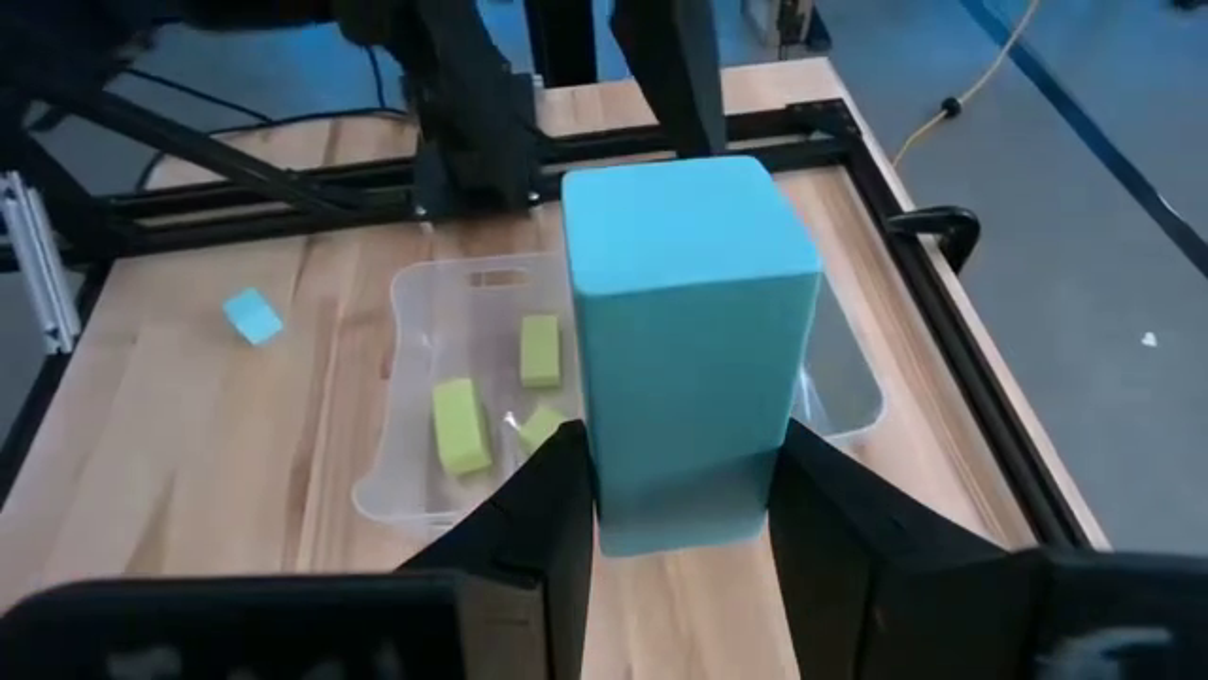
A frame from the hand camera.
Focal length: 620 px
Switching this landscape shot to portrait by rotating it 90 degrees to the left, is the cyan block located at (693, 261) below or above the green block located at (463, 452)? above
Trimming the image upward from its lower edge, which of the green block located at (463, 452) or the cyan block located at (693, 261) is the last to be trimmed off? the cyan block
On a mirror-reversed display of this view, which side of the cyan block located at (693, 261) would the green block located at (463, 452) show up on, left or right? right
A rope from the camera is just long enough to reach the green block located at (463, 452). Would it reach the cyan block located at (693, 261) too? yes
